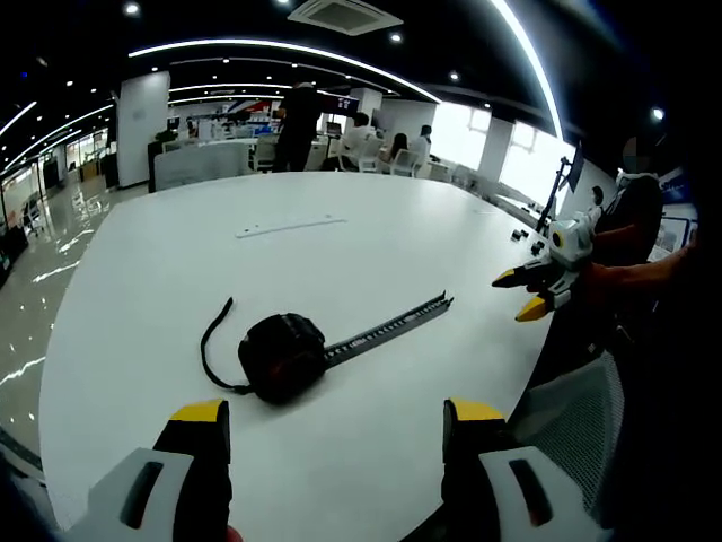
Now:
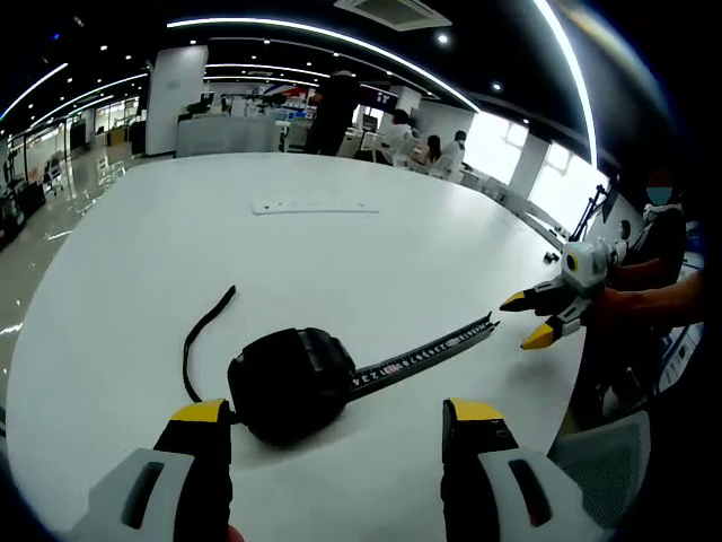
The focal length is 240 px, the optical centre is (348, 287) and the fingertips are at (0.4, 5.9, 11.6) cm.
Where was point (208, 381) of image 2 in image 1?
[222, 366]
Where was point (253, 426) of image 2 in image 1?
[258, 391]
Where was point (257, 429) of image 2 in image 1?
[262, 393]
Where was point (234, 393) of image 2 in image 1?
[244, 367]
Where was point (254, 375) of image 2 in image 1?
[257, 350]
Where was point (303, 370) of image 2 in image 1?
[289, 342]
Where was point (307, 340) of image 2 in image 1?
[288, 320]
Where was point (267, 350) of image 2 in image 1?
[264, 330]
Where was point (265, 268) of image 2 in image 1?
[254, 281]
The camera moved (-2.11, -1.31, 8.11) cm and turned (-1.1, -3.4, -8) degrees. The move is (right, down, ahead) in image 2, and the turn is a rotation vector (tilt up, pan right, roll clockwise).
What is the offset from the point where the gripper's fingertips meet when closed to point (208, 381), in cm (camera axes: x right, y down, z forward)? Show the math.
Same point in image 1: (222, 366)
Lens distortion: too large to triangulate
Depth: about 17.8 cm
Right of the camera: about -12.6 cm
Down from the camera: about 8.5 cm
Offset = (right, down, depth) - fingertips = (-12.6, 8.5, 17.8) - (0.4, 5.9, 11.6) = (-13.0, 2.6, 6.2) cm
Is that point where the fingertips would close? no
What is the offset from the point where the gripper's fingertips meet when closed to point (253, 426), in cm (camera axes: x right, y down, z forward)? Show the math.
Same point in image 1: (258, 391)
Lens distortion: too large to triangulate
Depth: about 12.8 cm
Right of the camera: about -6.2 cm
Down from the camera: about 9.0 cm
Offset = (right, down, depth) - fingertips = (-6.2, 9.0, 12.8) - (0.4, 5.9, 11.6) = (-6.6, 3.1, 1.2) cm
Is that point where the fingertips would close? no
